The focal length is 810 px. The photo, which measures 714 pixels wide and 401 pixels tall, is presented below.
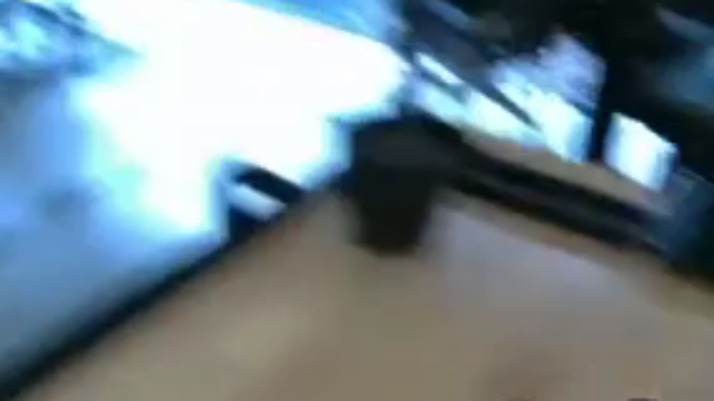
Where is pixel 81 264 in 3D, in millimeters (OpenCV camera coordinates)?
(-703, 175, 2267)

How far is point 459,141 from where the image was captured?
2.394 ft

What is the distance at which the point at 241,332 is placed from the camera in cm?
61.7

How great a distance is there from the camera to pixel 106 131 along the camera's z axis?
9.796 feet

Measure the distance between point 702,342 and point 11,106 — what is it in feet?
9.407

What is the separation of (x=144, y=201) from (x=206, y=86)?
0.963 m

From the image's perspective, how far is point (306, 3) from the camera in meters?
3.916

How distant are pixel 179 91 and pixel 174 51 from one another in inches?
17.12

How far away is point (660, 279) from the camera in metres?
0.735

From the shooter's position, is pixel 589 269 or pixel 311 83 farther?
pixel 311 83

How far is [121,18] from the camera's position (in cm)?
397.2

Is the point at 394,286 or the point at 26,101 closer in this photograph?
the point at 394,286

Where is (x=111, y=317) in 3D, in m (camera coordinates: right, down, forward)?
(-0.169, 0.083, 0.601)

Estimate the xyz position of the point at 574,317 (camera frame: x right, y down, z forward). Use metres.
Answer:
(0.184, 0.098, 0.666)

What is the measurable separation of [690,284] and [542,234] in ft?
0.499

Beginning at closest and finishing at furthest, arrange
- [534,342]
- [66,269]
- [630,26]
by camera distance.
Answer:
[630,26] < [534,342] < [66,269]

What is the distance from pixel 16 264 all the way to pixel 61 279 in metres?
0.129

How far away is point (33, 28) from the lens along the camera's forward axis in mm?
3530

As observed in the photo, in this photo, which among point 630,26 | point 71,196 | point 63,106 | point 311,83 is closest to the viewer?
point 630,26

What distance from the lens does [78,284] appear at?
2.186 m

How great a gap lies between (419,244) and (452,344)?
0.135m

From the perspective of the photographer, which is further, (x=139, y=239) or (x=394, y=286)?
(x=139, y=239)

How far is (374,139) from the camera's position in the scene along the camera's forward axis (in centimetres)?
71.9
